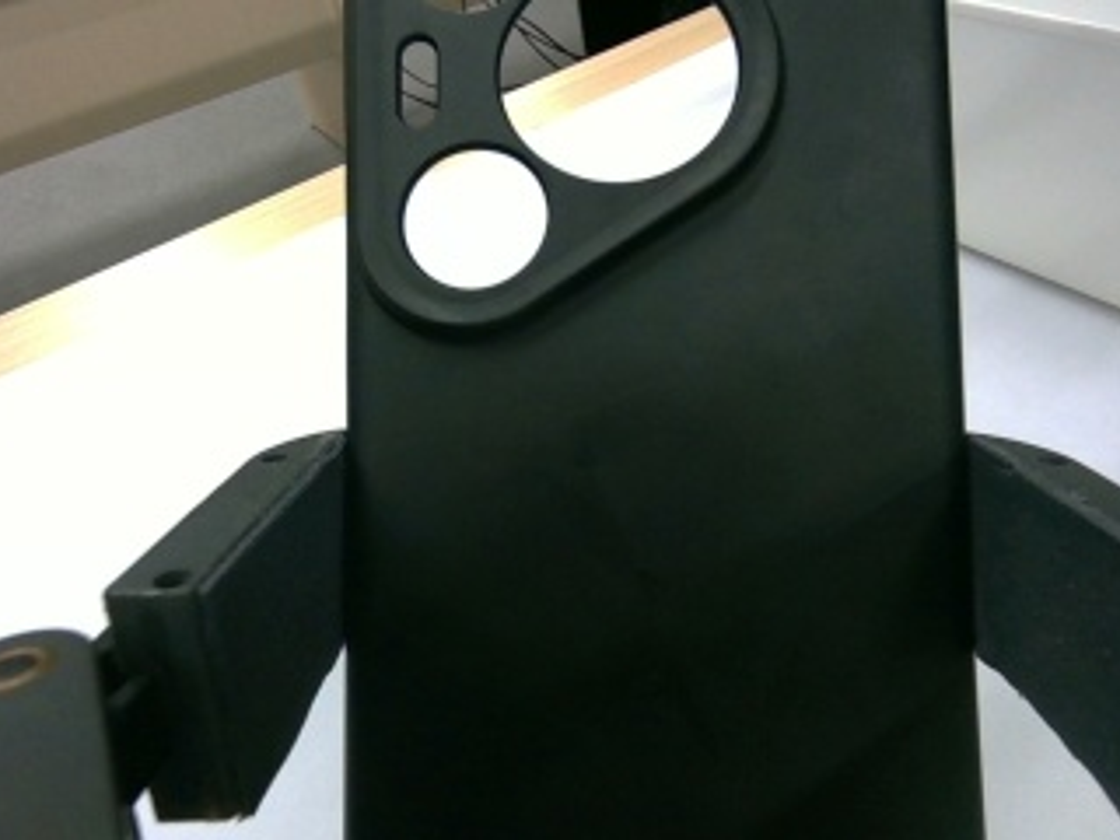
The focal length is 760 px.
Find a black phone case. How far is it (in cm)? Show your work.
Location: (663, 656)
Edge pixels: (351, 419), (960, 419)
Apparent span = 960 − 351 = 609 px
Real span ≈ 6.9 cm
Distance = focal length × real span ÷ apparent span = 760 × 6.9 ÷ 609 = 8.6 cm
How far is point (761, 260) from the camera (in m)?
0.085
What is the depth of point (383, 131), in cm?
8.3
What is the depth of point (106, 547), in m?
0.254
